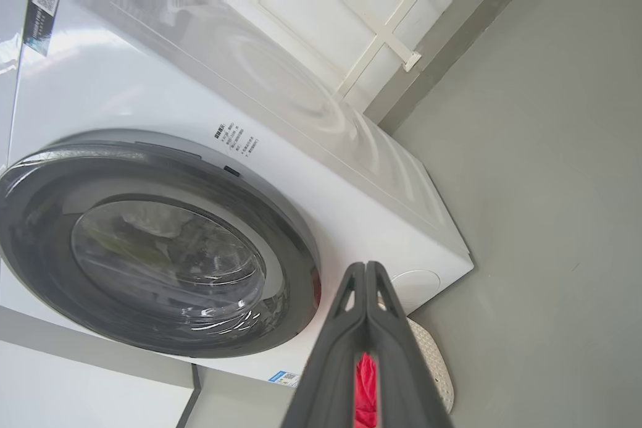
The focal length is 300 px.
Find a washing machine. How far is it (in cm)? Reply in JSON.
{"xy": [184, 189], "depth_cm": 37.4}
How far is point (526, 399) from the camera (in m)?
0.413
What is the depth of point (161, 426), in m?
1.887
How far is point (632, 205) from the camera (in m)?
0.407
